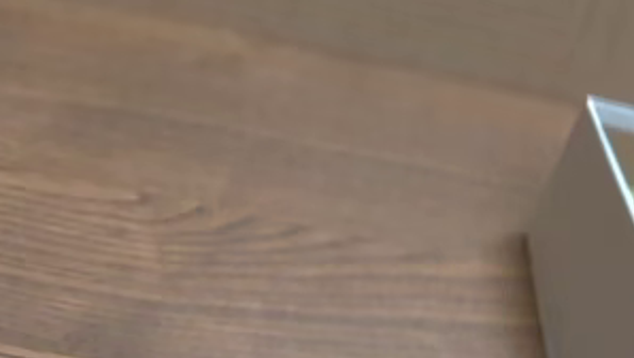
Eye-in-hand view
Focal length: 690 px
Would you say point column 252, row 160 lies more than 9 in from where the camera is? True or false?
true
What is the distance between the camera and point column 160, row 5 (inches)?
23.7 in
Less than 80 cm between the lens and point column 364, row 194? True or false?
true
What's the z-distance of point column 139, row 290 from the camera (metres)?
0.353 m
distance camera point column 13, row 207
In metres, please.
0.382 m
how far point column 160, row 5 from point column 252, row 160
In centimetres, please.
22.1 cm
